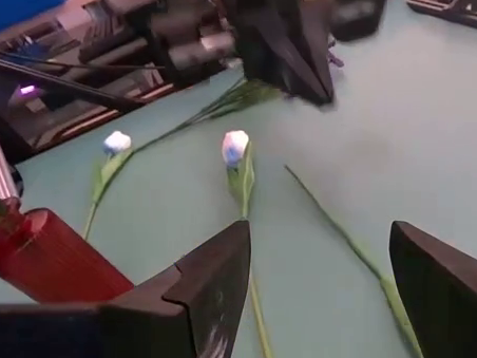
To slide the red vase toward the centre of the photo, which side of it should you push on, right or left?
left

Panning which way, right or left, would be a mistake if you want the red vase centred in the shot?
right

